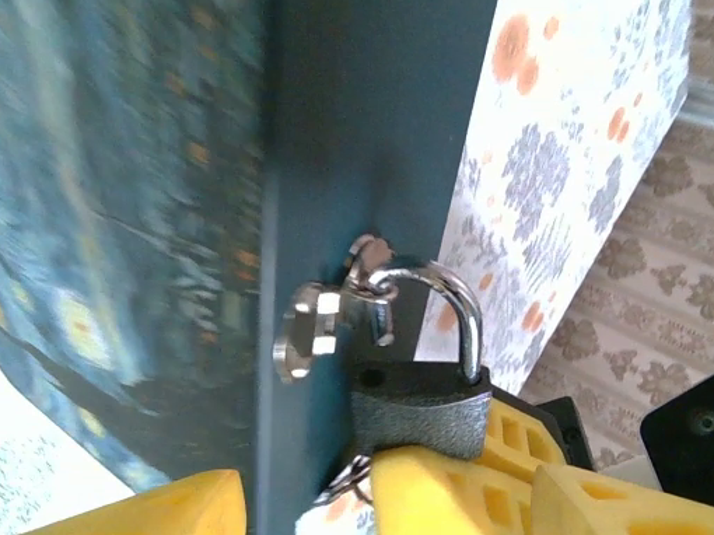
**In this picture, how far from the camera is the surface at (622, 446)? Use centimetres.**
72.4 centimetres

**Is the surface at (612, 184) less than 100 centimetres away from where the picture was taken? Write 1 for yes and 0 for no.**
1

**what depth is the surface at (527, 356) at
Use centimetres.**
71.8 centimetres

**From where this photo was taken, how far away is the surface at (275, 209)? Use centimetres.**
9.4 centimetres

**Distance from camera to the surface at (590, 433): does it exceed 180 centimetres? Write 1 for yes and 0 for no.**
0

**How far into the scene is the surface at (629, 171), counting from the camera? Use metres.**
0.714 metres

